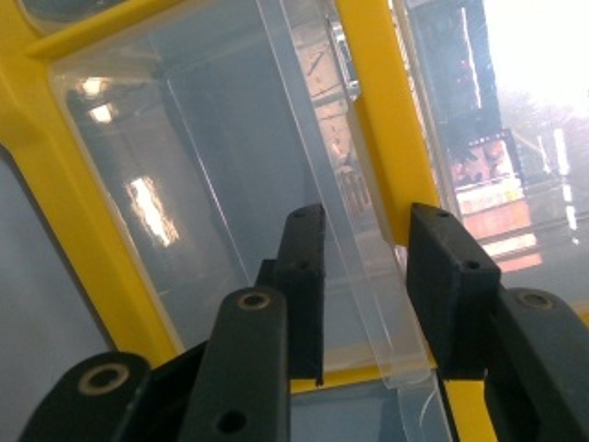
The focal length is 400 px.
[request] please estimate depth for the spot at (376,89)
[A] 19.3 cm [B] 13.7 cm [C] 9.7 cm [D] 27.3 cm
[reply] [C]
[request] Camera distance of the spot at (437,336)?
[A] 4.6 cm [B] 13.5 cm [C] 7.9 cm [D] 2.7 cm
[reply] [C]
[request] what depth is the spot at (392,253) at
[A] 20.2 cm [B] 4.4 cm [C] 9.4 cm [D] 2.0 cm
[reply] [C]
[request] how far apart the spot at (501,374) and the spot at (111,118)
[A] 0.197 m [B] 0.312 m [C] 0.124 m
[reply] [C]
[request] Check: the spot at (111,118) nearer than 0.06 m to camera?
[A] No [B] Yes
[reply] [A]
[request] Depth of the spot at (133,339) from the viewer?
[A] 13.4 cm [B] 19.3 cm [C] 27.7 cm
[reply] [A]
